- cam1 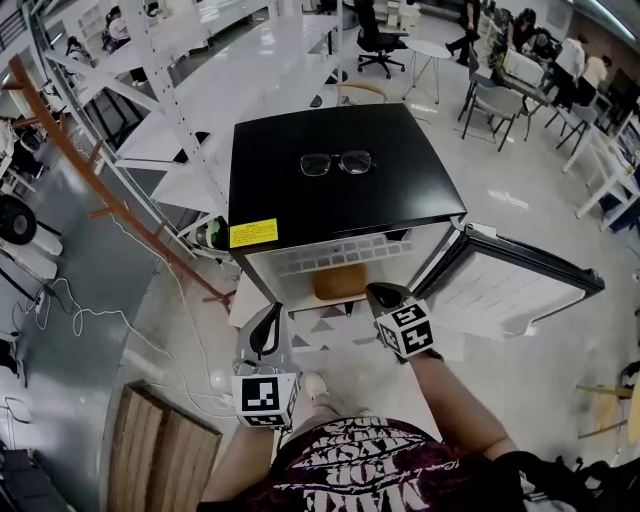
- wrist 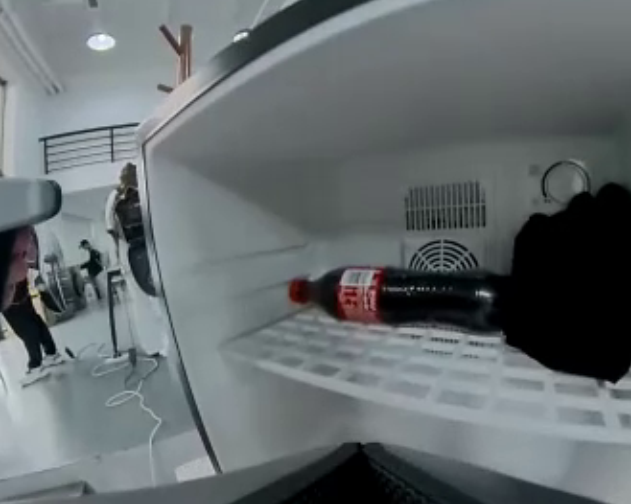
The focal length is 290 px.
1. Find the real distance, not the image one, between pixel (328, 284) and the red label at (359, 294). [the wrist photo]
about 43 mm
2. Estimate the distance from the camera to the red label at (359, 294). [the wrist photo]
about 274 mm
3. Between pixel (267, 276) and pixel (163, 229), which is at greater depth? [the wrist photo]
pixel (267, 276)
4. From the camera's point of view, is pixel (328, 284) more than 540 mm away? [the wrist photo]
nope
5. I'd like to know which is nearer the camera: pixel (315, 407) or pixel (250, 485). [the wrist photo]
pixel (250, 485)
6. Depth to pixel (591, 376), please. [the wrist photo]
about 119 mm
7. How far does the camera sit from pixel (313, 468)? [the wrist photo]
about 77 mm
